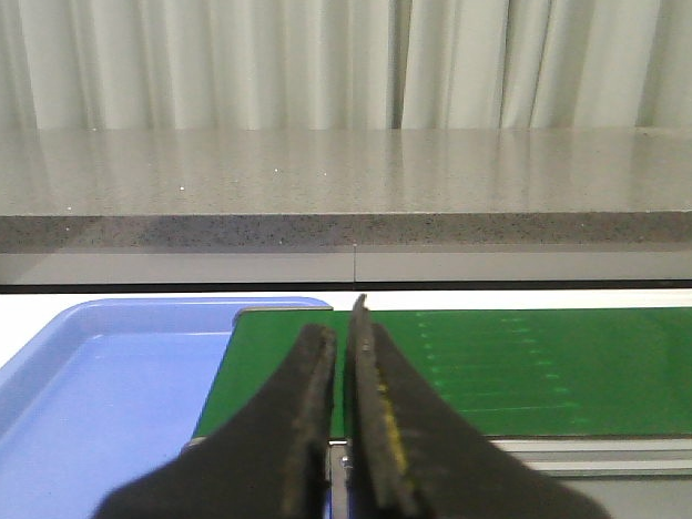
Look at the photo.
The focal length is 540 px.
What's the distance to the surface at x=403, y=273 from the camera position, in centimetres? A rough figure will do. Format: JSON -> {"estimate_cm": 63}
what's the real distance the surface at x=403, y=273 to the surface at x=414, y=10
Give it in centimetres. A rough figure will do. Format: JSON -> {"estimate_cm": 66}
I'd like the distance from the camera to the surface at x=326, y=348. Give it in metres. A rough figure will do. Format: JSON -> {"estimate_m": 0.10}
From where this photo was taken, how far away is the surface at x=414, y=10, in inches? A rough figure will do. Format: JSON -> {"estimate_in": 41}
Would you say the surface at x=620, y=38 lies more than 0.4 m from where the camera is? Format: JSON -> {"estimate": true}
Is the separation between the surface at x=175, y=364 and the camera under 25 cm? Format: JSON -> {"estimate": false}
